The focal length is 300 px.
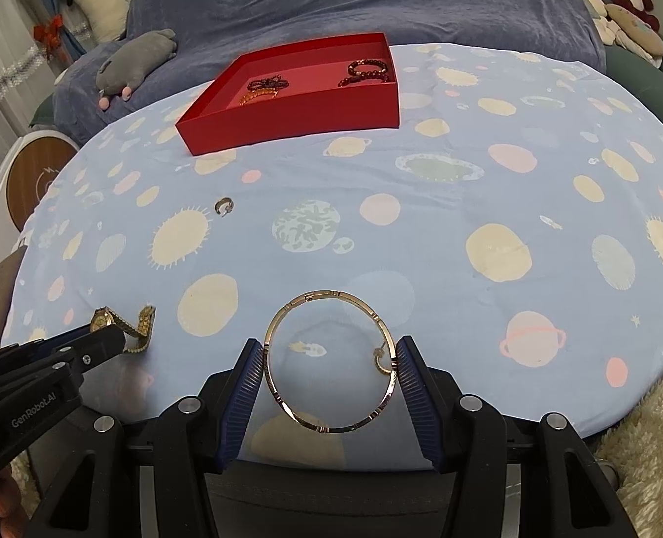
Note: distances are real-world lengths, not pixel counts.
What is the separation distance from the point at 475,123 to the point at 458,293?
20.2 cm

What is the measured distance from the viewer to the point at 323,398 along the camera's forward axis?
152 mm

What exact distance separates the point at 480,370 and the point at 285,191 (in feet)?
0.649

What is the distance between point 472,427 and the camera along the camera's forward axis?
2.56 inches

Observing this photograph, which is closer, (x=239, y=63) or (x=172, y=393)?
(x=172, y=393)

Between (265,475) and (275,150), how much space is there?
0.909 ft

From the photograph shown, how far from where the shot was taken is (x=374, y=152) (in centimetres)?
25.7

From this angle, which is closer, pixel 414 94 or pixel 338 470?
pixel 338 470

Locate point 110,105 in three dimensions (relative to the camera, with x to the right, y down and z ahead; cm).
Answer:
(-92.0, -68.6, 88.1)

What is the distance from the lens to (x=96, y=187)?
360 millimetres

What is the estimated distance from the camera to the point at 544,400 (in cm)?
12.3

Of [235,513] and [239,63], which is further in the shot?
[239,63]

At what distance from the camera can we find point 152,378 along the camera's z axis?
173 mm

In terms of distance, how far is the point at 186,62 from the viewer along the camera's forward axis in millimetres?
860

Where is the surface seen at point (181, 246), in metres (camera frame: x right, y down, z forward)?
(-0.128, -0.019, 0.237)

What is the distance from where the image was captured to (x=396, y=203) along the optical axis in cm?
21.8

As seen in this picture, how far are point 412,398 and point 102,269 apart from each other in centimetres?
30.2

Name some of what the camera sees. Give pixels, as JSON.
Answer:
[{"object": "gold bangle", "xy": [329, 360]}]
